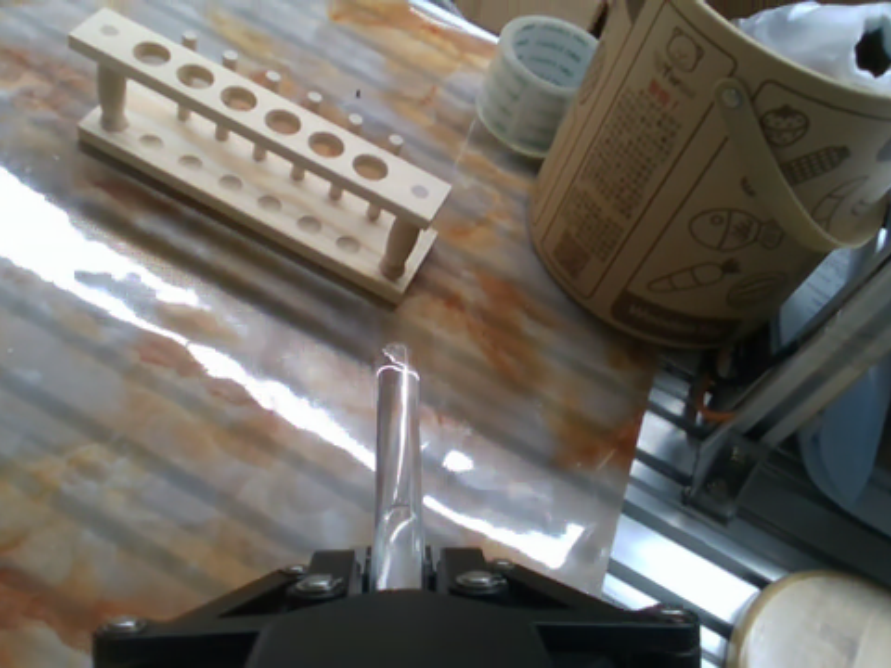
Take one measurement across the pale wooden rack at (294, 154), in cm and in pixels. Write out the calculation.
Physical size ≈ 23.5 cm
Edges: (96, 63), (434, 240)
Size in the image = √((434 − 96)² + (240 − 63)²) = 382 px
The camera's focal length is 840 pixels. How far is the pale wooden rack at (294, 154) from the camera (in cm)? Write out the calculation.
Distance = focal length × physical size ÷ size in the image = 840 × 23.5 ÷ 382 = 51.7 cm
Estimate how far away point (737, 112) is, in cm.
43.0
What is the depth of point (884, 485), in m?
0.557
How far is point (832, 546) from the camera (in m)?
0.520
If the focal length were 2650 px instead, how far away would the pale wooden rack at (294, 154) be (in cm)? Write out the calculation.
Distance = focal length × physical size ÷ size in the image = 2650 × 23.5 ÷ 382 = 163.0 cm
